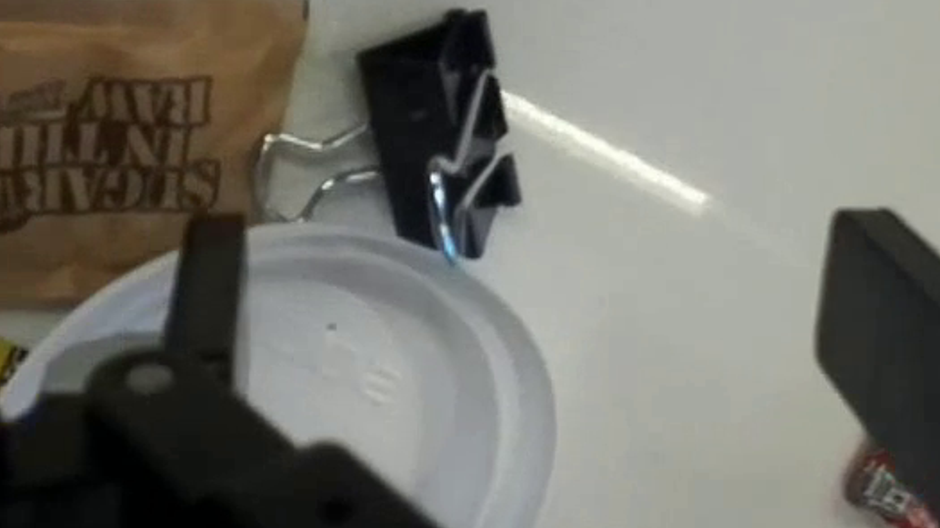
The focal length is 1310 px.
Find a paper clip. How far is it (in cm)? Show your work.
Pixel: (410, 122)
Opposite edges: (252, 174), (505, 127)
Size in the image = √((505 - 252)² + (174 - 127)²) = 257 px
True size ≈ 3.9 cm
Distance = focal length · true size / size in the image = 1310 · 3.9 / 257 = 19.9 cm
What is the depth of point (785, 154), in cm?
22.4
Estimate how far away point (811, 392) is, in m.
0.241
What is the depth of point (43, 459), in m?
0.115
